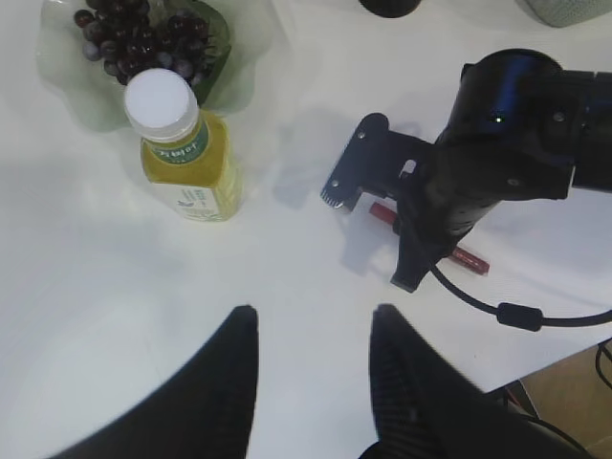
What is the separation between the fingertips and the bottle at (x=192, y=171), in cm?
roughly 23.9 cm

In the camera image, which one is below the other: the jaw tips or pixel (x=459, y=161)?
the jaw tips

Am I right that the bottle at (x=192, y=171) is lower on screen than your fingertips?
no

